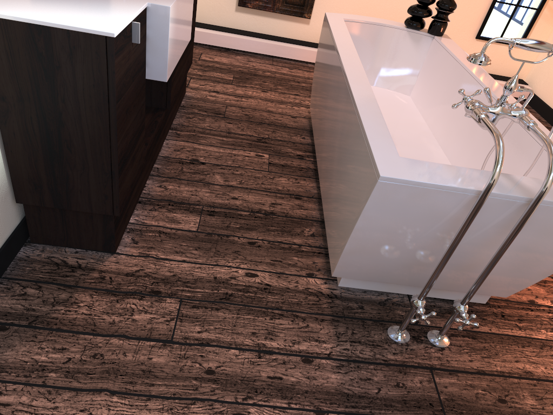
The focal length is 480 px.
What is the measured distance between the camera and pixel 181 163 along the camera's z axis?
2533 mm

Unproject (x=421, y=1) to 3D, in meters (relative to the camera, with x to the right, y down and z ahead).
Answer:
(0.89, -1.38, 2.93)

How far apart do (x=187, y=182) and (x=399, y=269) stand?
1.16 meters

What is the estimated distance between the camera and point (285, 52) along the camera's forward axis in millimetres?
4271

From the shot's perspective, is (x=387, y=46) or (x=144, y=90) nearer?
(x=144, y=90)

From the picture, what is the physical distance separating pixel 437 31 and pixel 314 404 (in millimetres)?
2464

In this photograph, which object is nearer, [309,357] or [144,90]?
[309,357]

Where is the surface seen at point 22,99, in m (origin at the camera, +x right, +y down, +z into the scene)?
(-0.77, -0.38, 1.44)

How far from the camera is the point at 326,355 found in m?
1.67

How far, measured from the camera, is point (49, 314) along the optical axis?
1604 millimetres

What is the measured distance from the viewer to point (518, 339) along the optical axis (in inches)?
74.9

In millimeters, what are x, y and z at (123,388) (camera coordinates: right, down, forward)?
(-462, 489, 1443)

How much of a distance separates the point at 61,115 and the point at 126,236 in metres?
0.63

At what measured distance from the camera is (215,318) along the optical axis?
1.72 m

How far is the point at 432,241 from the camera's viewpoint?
158 cm

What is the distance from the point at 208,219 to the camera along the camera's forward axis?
218 centimetres

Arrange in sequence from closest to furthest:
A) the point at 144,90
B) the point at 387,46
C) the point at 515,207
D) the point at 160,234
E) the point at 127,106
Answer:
the point at 515,207 < the point at 127,106 < the point at 144,90 < the point at 160,234 < the point at 387,46

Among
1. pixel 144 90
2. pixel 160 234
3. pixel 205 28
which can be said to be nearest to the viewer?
pixel 144 90

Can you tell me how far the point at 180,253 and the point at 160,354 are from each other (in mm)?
502

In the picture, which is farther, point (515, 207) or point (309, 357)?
point (309, 357)

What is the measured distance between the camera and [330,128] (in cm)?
223

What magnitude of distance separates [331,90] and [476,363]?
54.3 inches

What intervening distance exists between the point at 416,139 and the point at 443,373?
4.33 feet
